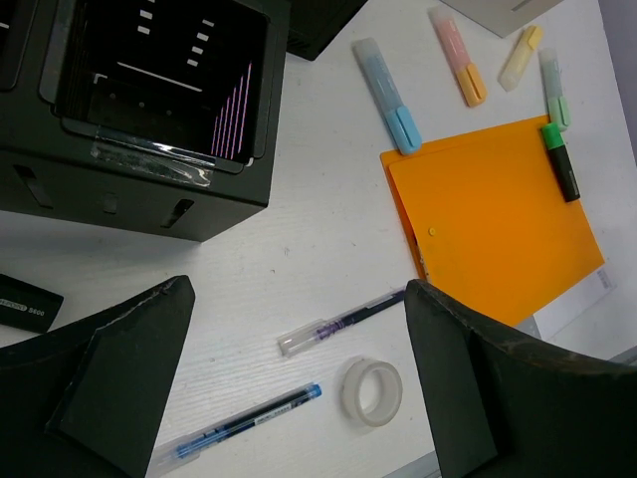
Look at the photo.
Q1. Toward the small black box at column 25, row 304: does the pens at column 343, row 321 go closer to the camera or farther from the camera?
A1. Closer.

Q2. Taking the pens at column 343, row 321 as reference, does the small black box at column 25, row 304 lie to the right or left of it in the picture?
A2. Left.

